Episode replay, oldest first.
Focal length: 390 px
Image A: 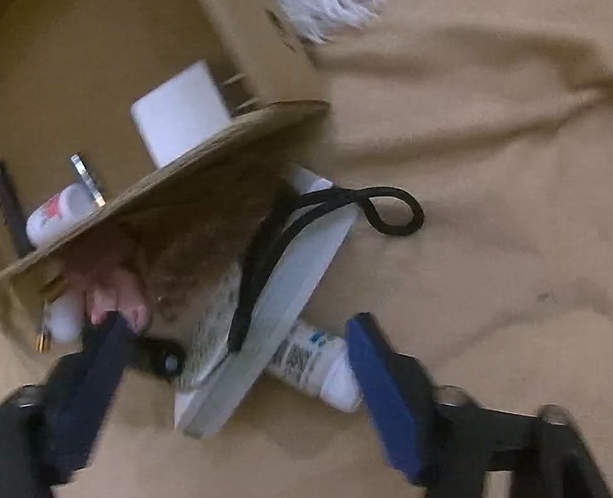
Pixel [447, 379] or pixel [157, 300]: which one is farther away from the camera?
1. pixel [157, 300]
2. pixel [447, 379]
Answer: 1. pixel [157, 300]
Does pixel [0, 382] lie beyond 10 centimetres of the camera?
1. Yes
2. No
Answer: 1. Yes
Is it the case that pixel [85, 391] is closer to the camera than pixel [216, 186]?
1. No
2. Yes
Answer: 2. Yes
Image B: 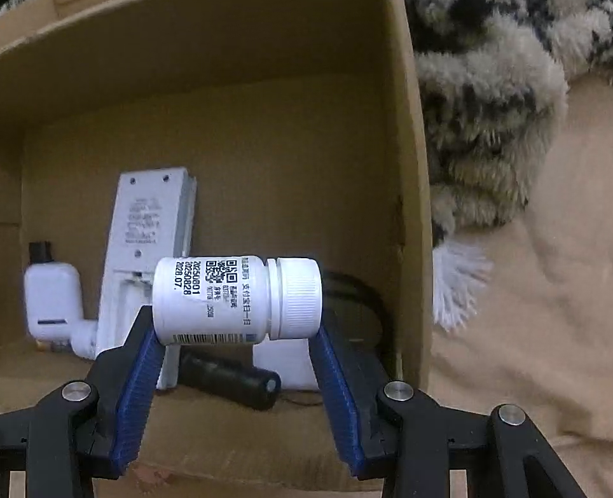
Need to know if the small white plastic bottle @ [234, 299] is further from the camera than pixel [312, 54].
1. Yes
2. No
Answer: 2. No
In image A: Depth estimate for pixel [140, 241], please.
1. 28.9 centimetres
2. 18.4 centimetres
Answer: 2. 18.4 centimetres
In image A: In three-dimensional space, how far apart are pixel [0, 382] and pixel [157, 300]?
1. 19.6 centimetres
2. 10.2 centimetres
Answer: 1. 19.6 centimetres
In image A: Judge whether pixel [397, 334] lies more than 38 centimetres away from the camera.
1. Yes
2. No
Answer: 2. No
